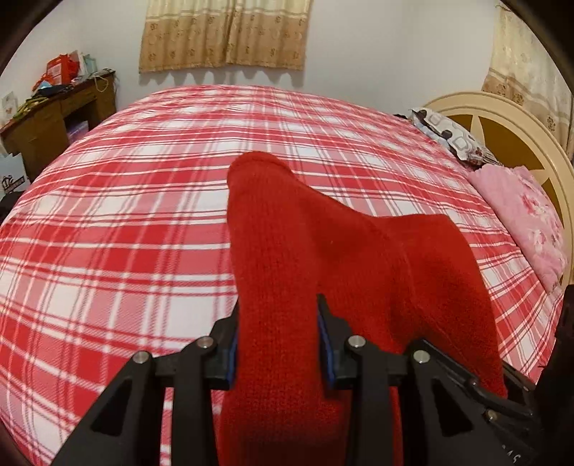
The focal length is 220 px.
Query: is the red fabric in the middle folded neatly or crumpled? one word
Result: crumpled
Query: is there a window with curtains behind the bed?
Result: yes, there's a window with patterned curtains at the back.
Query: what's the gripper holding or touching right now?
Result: the black gripper fingers are on a dark red piece of fabric.
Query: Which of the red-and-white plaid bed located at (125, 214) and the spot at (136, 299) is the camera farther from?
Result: the red-and-white plaid bed located at (125, 214)
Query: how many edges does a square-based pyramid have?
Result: eight edges
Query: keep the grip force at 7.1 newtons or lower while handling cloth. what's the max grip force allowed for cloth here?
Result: the max grip force is 7.1 newtons.
